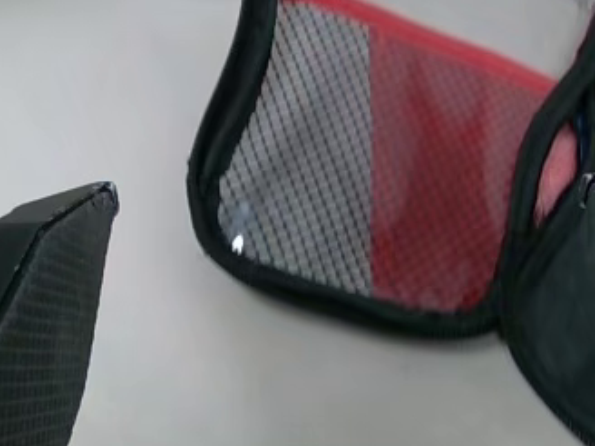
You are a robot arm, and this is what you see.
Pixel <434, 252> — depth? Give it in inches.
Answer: 9.8 in.
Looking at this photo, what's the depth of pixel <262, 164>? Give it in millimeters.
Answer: Looks like 252 mm.
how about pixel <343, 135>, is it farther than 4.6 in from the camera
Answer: Yes
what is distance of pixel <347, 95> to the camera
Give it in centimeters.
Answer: 26.3 cm, roughly.
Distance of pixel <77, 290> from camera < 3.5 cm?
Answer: No
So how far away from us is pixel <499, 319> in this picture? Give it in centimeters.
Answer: The camera is 23.9 cm from pixel <499, 319>.
